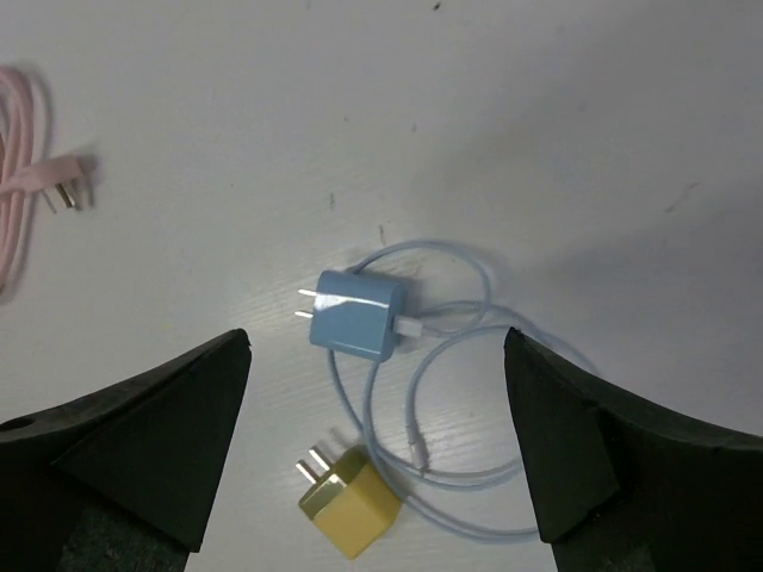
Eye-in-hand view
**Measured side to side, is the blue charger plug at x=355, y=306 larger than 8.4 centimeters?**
No.

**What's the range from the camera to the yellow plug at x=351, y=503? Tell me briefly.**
Depth: 25.4 centimeters.

